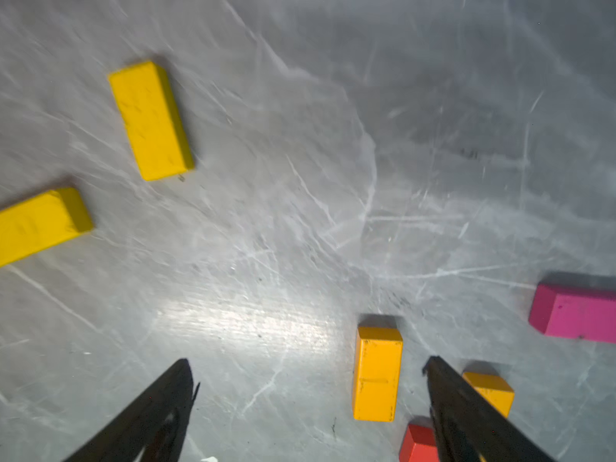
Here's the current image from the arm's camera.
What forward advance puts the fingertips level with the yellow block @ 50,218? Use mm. 87 mm
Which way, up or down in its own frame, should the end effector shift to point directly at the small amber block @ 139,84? Up
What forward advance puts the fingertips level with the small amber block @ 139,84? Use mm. 107 mm
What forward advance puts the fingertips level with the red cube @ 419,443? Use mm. 42 mm
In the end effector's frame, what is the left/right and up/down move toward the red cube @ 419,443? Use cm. Right by 8.0 cm, down by 13.2 cm
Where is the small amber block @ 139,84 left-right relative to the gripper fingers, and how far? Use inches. Left by 4.0 in
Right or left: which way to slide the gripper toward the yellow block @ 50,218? Left
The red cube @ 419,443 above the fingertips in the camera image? No
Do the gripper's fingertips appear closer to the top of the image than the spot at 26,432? Yes
